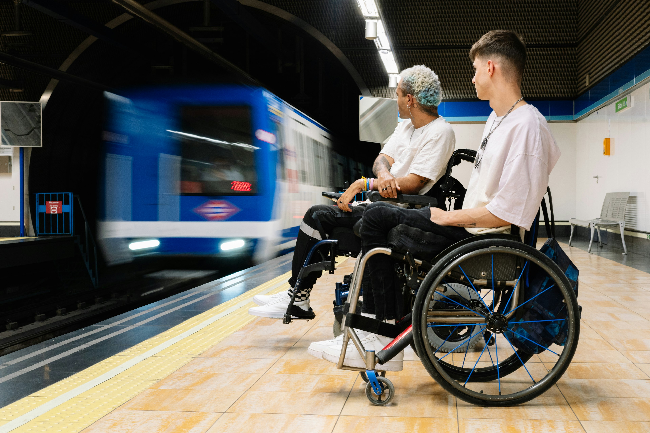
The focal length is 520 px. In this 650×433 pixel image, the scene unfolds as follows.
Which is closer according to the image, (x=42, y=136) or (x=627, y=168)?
(x=627, y=168)

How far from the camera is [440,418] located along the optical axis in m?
1.91

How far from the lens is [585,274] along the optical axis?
5.73 metres

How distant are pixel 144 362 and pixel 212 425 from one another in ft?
3.18

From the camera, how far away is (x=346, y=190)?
248 centimetres

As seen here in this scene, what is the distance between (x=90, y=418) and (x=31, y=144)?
10.4 m

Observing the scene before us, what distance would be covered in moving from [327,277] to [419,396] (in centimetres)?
361

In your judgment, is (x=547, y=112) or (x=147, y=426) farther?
(x=547, y=112)

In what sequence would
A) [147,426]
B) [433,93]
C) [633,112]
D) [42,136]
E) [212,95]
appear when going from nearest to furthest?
[147,426] → [433,93] → [212,95] → [633,112] → [42,136]

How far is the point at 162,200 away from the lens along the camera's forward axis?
21.7ft

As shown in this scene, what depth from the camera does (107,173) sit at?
21.4 feet

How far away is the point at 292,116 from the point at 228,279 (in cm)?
344

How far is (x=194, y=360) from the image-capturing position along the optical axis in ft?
8.82

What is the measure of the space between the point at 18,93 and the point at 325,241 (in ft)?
40.1

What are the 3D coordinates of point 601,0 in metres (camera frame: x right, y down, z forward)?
(4.78, -3.73, 9.04)

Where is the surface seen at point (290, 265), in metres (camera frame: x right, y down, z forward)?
(-0.44, 0.63, 6.66)

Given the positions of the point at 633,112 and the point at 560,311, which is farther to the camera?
the point at 633,112

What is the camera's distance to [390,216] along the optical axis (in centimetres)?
203

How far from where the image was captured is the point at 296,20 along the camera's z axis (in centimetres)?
1043

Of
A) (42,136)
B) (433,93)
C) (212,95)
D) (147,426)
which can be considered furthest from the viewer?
(42,136)

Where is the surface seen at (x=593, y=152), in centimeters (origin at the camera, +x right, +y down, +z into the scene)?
(537, -129, 1045)

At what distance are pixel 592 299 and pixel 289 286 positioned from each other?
2.64 meters

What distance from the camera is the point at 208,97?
266 inches
